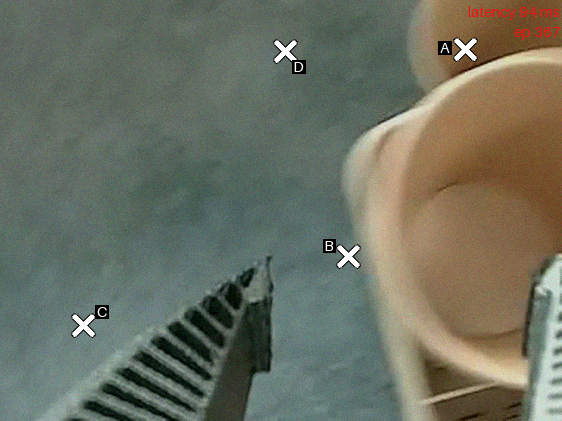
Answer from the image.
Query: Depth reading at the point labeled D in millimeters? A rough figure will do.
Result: Approx. 388 mm.
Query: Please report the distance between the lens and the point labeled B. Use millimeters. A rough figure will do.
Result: Approx. 349 mm.
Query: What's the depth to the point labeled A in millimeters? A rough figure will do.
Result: Approx. 332 mm.
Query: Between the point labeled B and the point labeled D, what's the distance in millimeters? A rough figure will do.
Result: Approx. 122 mm.
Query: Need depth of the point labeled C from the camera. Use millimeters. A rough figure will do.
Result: Approx. 364 mm.
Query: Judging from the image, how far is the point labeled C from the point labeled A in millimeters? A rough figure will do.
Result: Approx. 234 mm.
